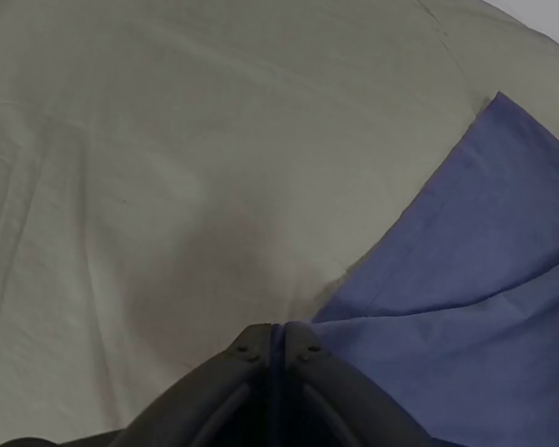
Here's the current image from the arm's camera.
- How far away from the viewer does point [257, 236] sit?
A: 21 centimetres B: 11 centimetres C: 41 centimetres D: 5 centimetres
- A
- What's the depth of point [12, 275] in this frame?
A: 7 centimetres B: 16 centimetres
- B
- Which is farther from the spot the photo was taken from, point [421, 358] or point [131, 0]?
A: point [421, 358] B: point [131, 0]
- B
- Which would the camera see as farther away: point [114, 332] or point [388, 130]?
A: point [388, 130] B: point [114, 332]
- A
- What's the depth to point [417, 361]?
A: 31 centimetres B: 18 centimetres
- B
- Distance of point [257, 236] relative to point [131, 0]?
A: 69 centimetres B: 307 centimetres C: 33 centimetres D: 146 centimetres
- C
